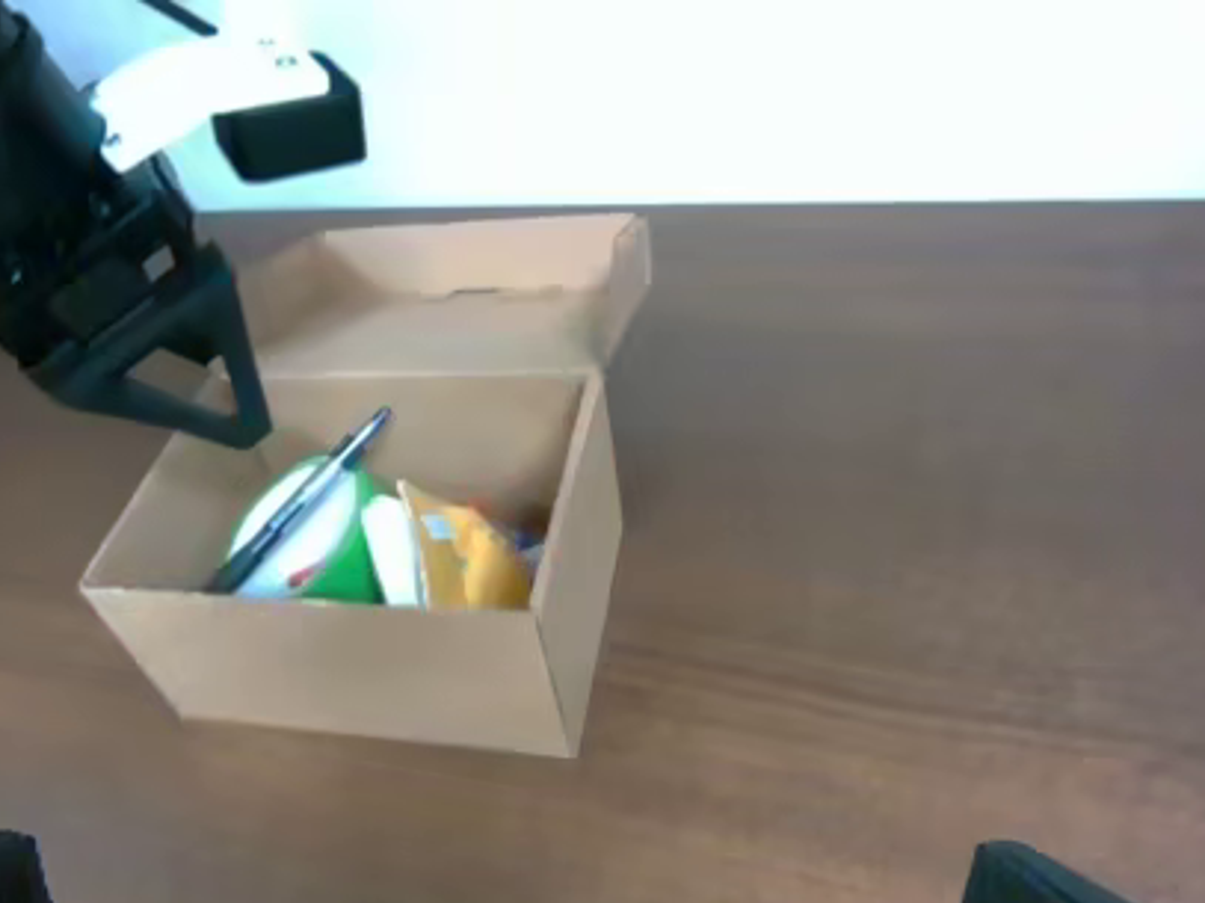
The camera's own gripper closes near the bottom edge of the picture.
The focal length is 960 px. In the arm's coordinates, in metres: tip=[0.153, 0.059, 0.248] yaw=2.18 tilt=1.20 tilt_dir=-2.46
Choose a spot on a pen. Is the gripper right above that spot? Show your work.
Pen: at (353, 445)
Spot straight below the gripper: below the picture
Error right in the picture ~ -0.108 m
Error up in the picture ~ 0.297 m
Picture right, in the arm's axes = (cos(yaw), sin(yaw)) = (cos(2.18), sin(2.18)) = (-0.572, 0.820)
Picture up, in the arm's axes = (-sin(yaw), cos(yaw)) = (-0.820, -0.572)
Move = error right * picture right + error up * picture up = -0.108 * (-0.572, 0.820) + 0.297 * (-0.820, -0.572) = (-0.182, -0.258) m
Goal = tip + move = (0.153, 0.059) + (-0.182, -0.258) = (-0.029, -0.199) m
Distance to move = sqrt((-0.182)**2 + (-0.258)**2) = 0.316 m
Lined up (within 0.02 m)? 0.316 >= 0.02, so no
